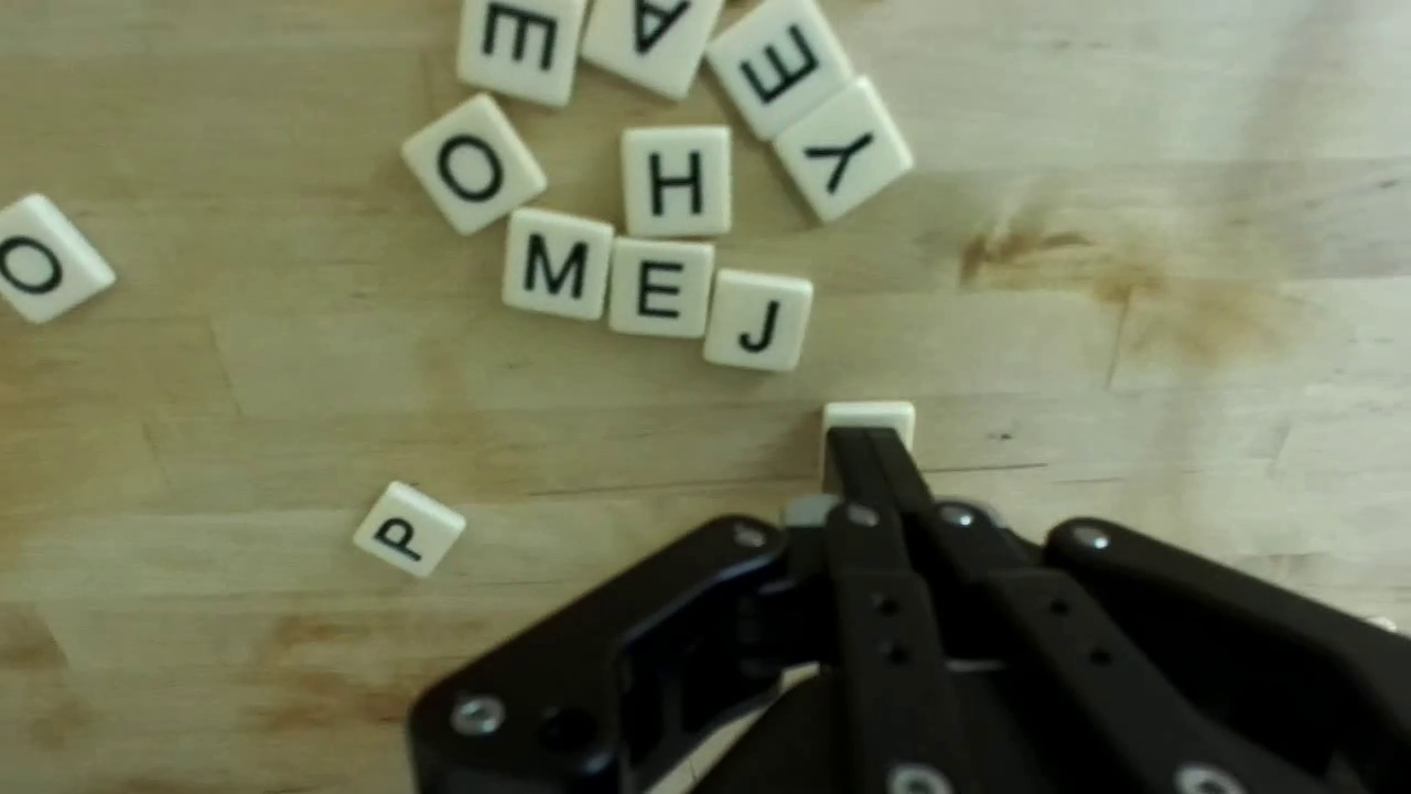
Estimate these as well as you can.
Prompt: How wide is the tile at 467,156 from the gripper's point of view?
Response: 1.9 centimetres

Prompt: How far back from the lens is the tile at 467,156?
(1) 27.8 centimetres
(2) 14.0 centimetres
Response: 2

